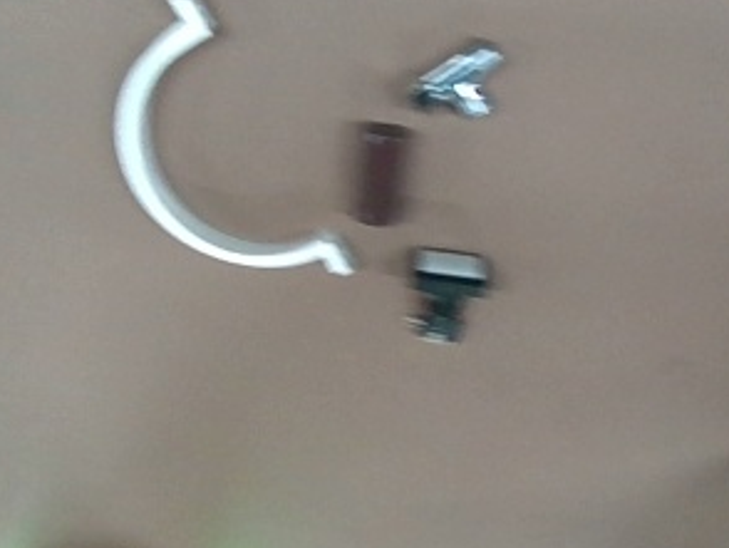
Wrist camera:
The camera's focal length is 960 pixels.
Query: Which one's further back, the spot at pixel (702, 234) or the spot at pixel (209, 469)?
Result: Farther: the spot at pixel (209, 469)
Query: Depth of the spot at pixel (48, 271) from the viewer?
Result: The camera is 0.671 metres from the spot at pixel (48, 271).
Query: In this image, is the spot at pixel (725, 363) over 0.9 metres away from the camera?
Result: nope
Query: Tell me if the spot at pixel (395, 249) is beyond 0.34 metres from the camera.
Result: yep
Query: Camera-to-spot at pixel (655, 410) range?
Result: Roughly 0.690 metres.
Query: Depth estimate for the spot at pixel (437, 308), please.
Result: Roughly 0.652 metres from the viewpoint.
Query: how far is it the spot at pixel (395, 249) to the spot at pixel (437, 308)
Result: ~0.049 metres
